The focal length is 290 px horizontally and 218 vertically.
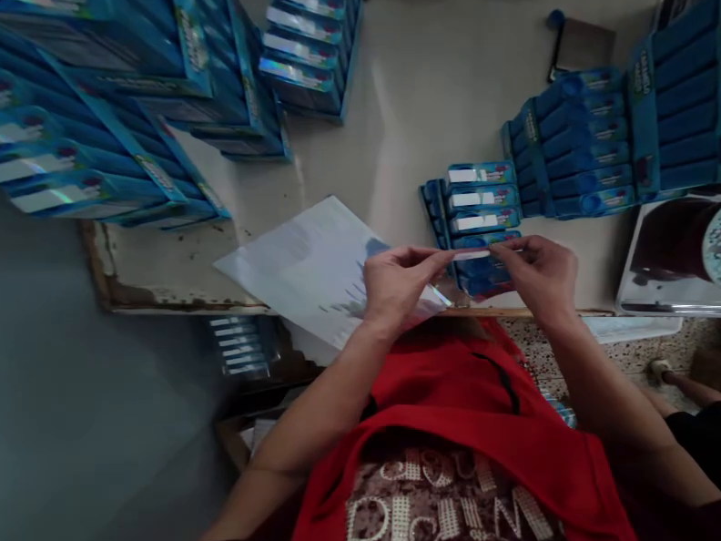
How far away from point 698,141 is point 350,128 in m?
0.477

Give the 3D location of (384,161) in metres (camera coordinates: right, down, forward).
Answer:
(0.043, -0.244, 0.514)

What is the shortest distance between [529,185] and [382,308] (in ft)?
1.220

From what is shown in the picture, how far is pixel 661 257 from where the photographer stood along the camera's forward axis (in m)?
0.483

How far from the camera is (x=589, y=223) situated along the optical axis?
50.4 centimetres

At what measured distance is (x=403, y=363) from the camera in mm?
540

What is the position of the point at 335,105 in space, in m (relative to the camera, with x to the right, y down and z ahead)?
(-0.028, -0.307, 0.457)

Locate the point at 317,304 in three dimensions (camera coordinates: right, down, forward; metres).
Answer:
(-0.072, 0.083, 0.579)

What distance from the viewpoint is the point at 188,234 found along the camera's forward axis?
589mm

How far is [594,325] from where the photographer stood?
102.1 centimetres

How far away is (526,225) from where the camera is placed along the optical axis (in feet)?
1.972

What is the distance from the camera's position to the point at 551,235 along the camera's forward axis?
57.0 centimetres

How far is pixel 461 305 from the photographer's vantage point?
55.6cm

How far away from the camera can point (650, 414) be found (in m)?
0.203
